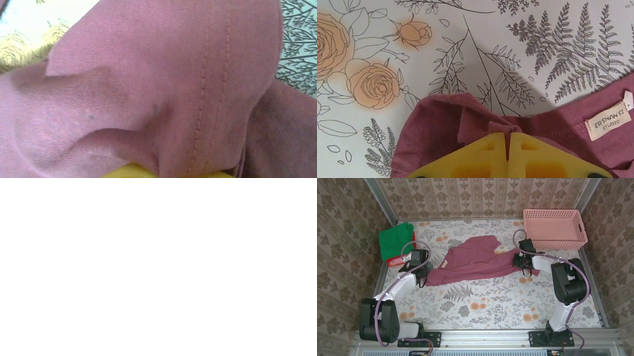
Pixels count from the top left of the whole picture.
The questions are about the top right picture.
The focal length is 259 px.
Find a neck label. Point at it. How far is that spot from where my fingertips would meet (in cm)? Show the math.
Where the fingertips would meet: at (507, 146), depth ≈ 9.4 cm
Neck label: at (609, 121), depth ≈ 19.6 cm
Ahead = object depth - fingertip depth = 19.6 - 9.4 = 10.2 cm
Right of the fingertips ≈ 8.0 cm
Down from the fingertips ≈ 1.9 cm
Distance = sqrt(ahead^2 + right^2 + down^2) = sqrt(10.2^2 + 8.0^2 + 1.9^2) = 13.1 cm
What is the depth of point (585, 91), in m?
0.198
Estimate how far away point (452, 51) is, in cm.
17.1
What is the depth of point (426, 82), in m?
0.164
